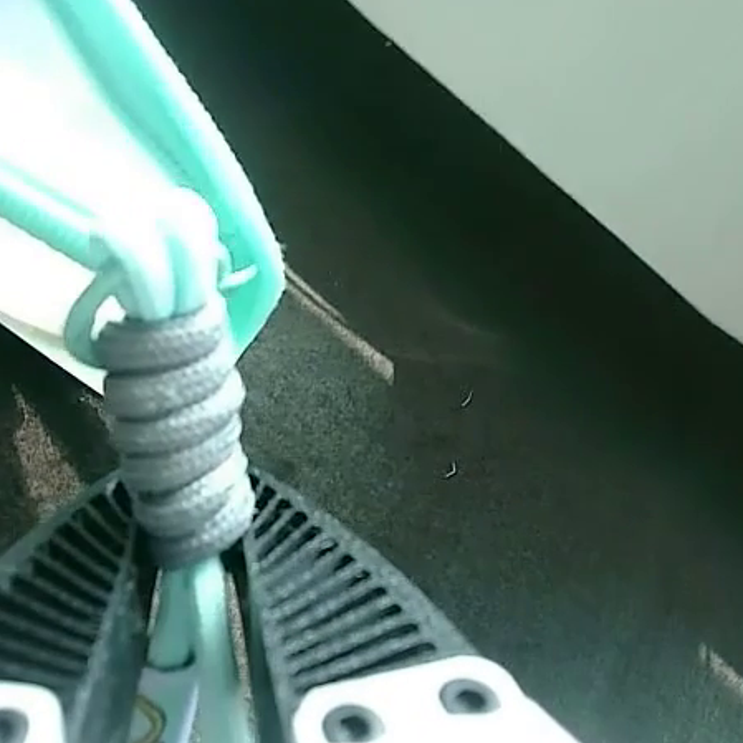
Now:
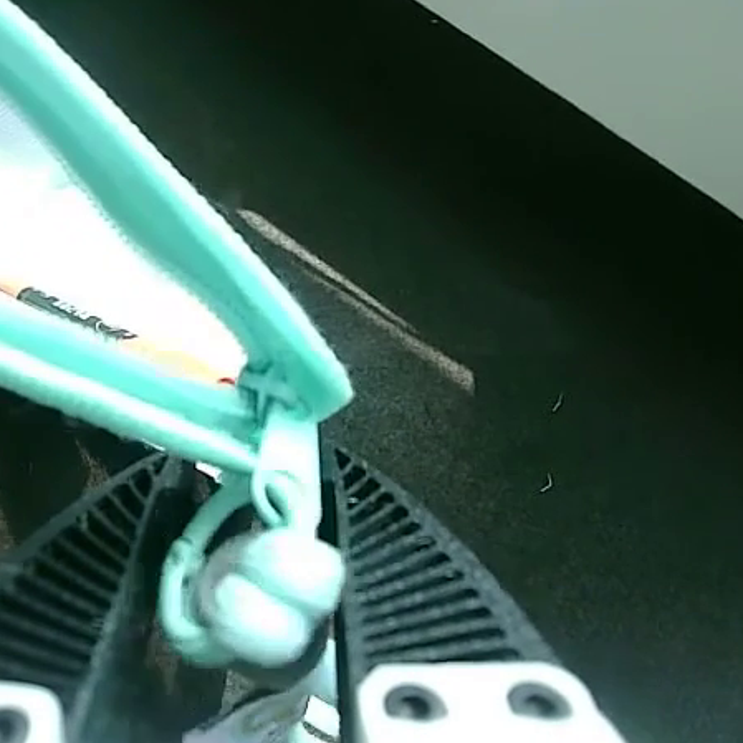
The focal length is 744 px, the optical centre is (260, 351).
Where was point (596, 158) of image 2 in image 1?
[520, 187]
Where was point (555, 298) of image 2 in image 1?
[473, 307]
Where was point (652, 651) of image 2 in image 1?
[531, 629]
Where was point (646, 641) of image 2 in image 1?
[526, 619]
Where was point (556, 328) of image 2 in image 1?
[472, 334]
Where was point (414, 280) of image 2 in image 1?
[348, 275]
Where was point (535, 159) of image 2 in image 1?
[466, 181]
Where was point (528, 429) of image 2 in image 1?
[439, 421]
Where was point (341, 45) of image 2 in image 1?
[301, 53]
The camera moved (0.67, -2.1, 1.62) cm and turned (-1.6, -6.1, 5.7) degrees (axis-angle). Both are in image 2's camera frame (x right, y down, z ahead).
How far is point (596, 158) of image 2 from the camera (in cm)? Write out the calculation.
In image 1: (520, 187)
Lens distortion: small
Corrected for the turn = (520, 187) rotated by (1.6, 6.1, -5.7) degrees = (595, 127)
Shift in y = 127 - 158 = -31 px
Pixels from centre = 127 - 351 = -224 px
Depth = (focal length · move down - pixels from centre · move ahead) / shift = (744 · (-2.1) - (-224) · 1.62) / (-31) = (-1562.4 - (-362.88)) / (-31) = -1199.52 / (-31) = 38.7 cm
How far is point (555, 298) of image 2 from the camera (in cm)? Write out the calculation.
In image 1: (473, 307)
Lens distortion: small
Corrected for the turn = (473, 307) rotated by (1.6, 6.1, -5.7) degrees = (555, 258)
Shift in y = 258 - 298 = -40 px
Pixels from centre = 258 - 351 = -93 px
Depth = (focal length · move down - pixels from centre · move ahead) / shift = (744 · (-2.1) - (-93) · 1.62) / (-40) = (-1562.4 - (-150.66)) / (-40) = -1411.74 / (-40) = 35.3 cm
